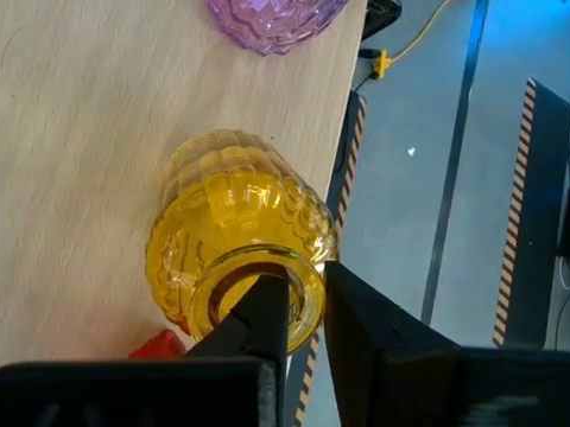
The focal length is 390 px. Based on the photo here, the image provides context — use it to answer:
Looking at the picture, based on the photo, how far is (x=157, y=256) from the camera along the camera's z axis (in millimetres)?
108

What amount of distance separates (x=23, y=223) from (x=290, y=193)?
12.3 cm

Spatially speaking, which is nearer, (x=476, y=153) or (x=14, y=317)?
(x=14, y=317)

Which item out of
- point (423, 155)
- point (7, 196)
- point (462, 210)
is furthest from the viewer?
point (462, 210)

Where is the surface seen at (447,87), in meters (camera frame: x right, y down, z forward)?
(0.745, -0.583, 1.802)

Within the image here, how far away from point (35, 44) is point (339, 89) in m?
0.16

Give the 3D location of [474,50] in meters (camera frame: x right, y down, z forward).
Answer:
(0.925, -0.800, 1.915)

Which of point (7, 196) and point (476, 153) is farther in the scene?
point (476, 153)

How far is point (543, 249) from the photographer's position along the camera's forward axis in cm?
222.5

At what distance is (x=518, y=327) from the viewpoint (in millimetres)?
2089

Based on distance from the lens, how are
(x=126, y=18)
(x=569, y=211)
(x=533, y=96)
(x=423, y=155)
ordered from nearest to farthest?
1. (x=126, y=18)
2. (x=423, y=155)
3. (x=533, y=96)
4. (x=569, y=211)

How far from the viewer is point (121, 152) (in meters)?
0.18

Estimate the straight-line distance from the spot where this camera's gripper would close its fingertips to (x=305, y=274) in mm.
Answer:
13

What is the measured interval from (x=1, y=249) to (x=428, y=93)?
1834 millimetres

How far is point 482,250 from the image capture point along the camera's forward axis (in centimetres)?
192.7

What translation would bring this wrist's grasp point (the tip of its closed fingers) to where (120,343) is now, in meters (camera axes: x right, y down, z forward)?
(-0.084, 0.042, 0.068)

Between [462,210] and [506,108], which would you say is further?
[506,108]

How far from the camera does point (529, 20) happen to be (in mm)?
2189

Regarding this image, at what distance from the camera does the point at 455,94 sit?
1.83 m

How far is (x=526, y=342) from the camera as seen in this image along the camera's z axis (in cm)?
212.6

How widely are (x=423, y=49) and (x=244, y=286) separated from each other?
6.186 feet

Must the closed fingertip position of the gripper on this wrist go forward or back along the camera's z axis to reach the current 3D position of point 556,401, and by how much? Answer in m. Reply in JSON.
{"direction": "back", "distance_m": 0.073}

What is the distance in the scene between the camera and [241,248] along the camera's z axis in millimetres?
98

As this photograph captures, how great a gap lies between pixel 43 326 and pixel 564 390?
184mm

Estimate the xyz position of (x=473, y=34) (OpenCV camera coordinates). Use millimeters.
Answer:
(918, -874, 1911)

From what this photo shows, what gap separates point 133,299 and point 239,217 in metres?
0.11

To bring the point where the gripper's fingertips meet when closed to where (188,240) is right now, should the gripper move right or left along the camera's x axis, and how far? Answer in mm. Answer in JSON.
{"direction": "left", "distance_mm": 32}
